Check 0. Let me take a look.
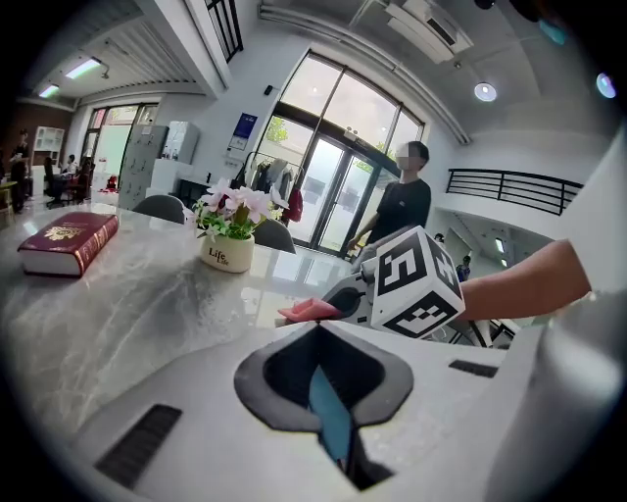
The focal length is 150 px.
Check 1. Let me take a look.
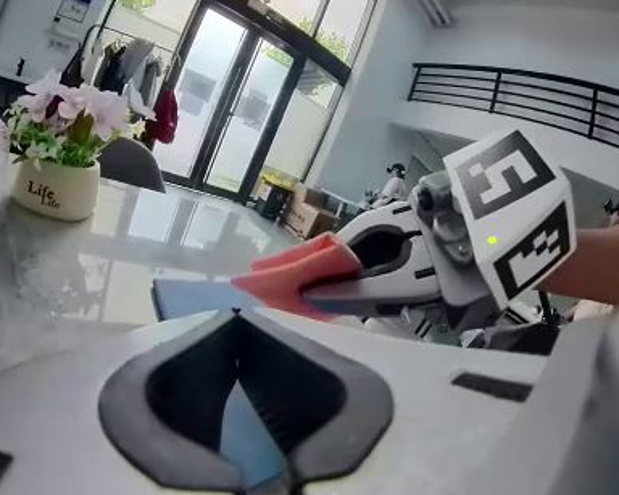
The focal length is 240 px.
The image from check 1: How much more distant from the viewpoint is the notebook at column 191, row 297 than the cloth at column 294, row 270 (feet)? 0.2
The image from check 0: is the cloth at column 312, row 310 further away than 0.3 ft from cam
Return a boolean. true
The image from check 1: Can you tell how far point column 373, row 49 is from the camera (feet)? 10.7
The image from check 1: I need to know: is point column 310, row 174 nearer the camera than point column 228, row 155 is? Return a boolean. false
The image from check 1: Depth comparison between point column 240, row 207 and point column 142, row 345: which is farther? point column 240, row 207
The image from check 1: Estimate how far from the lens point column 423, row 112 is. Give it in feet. 12.8
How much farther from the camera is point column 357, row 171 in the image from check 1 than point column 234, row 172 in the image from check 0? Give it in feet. 5.9
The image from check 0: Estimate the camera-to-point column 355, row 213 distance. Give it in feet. 11.1
